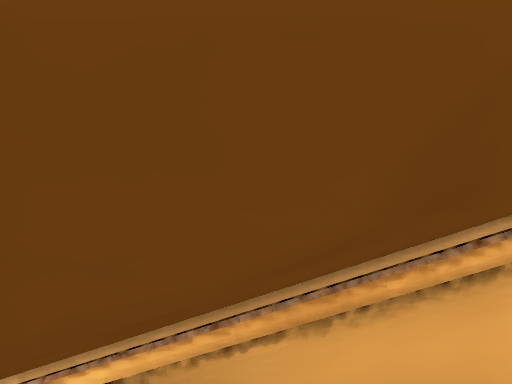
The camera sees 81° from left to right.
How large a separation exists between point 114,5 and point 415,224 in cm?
53.5

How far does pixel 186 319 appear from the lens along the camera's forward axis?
932 mm

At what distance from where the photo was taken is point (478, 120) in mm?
199

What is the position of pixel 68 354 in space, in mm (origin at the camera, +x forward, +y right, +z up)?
(908, -568, -493)

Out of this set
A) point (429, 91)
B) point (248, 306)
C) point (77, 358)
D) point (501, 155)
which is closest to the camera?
point (429, 91)

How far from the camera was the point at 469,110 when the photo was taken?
0.183m

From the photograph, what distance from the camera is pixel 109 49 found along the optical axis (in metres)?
0.087

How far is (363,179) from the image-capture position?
0.790 feet

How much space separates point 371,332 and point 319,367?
0.102 meters

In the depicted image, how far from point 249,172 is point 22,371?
129.6 centimetres

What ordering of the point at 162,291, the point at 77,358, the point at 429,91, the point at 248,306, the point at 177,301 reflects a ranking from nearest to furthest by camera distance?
1. the point at 429,91
2. the point at 162,291
3. the point at 177,301
4. the point at 248,306
5. the point at 77,358

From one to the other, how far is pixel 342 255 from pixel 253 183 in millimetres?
463

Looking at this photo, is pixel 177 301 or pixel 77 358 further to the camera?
pixel 77 358

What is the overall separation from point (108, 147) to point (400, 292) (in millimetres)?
962

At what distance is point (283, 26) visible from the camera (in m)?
0.095

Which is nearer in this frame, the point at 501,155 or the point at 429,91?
the point at 429,91

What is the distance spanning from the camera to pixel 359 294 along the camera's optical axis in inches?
36.19

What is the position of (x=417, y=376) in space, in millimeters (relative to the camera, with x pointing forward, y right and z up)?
(99, 53, -61)

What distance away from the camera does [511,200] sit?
0.555 metres

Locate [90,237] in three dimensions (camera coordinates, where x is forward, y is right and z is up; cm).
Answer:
(19.9, -11.0, -3.0)

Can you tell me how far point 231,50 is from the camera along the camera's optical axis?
0.098 m

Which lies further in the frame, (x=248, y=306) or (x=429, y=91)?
(x=248, y=306)

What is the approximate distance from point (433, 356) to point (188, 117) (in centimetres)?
13.5
